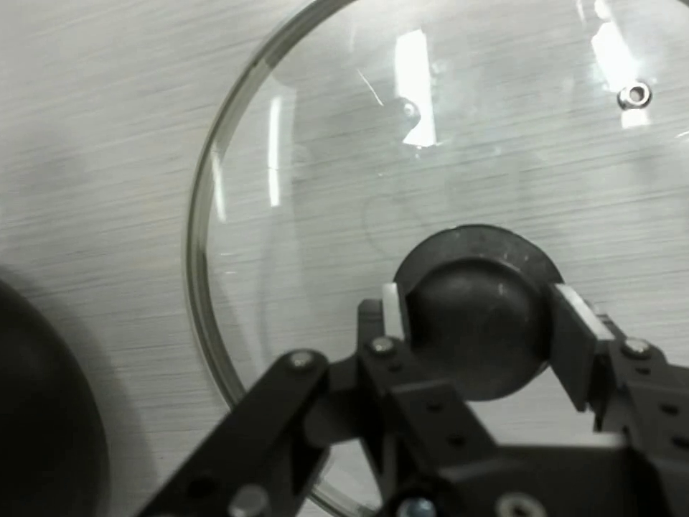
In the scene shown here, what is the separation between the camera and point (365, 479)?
11.08 inches

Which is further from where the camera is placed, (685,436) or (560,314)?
(560,314)

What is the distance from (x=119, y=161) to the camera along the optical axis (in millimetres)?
292

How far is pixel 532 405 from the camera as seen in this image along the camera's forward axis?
24.7 centimetres

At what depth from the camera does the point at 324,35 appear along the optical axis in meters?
0.24

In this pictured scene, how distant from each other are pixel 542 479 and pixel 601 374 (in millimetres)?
54

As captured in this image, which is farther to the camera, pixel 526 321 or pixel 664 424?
pixel 526 321

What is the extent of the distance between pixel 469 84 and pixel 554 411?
0.16 metres

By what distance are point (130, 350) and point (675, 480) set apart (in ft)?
0.97

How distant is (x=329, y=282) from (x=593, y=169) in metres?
0.13

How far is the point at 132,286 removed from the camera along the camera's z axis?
1.000 ft

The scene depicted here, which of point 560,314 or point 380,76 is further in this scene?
point 380,76

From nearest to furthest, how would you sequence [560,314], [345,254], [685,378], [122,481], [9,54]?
[685,378] → [560,314] → [345,254] → [9,54] → [122,481]

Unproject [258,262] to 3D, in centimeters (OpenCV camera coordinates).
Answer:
(-4.5, 0.2, 28.0)

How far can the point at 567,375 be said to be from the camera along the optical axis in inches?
5.80

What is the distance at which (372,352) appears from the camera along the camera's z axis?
0.408 ft

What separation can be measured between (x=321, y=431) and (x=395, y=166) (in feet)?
0.51

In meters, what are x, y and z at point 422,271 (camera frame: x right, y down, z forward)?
(0.025, 0.004, 0.165)

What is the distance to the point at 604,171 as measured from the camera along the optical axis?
0.22 m

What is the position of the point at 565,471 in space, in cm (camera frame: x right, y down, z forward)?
(3.8, 3.6, 8.8)

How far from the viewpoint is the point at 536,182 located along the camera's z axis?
23.0 cm

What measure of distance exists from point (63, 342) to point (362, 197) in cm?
19.9

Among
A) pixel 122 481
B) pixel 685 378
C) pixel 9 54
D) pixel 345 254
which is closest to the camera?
pixel 685 378
